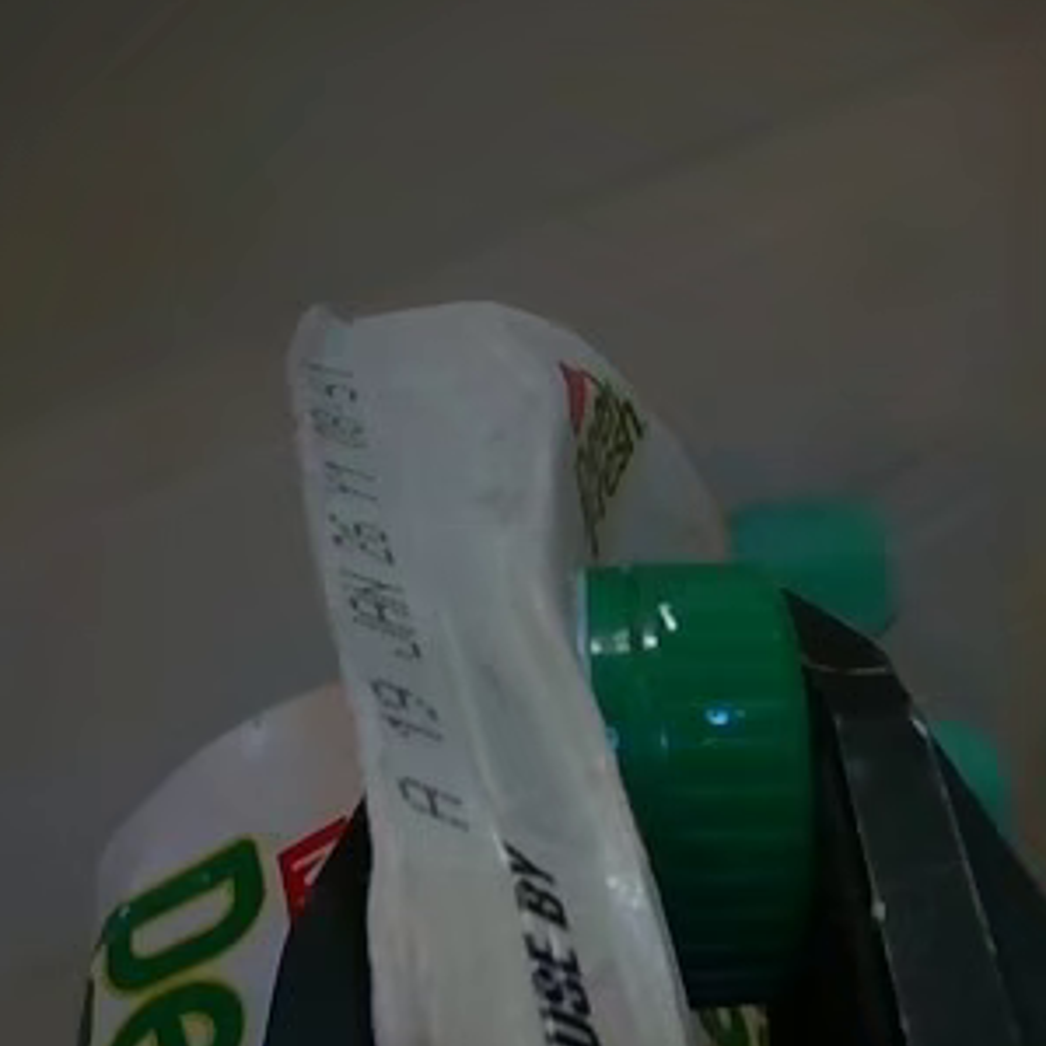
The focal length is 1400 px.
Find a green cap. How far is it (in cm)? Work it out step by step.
Location: (694, 771)
Opposite edges: (681, 564), (748, 1003)
Size in pixels = sqrt((748 - 681)**2 + (1003 - 564)**2) = 444 px
Physical size ~ 2.6 cm
Distance from the camera = focal length * physical size / size in pixels = 1400 * 2.6 / 444 = 8.2 cm
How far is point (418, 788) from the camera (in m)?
0.07
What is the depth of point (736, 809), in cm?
7.7
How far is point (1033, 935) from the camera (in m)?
0.07
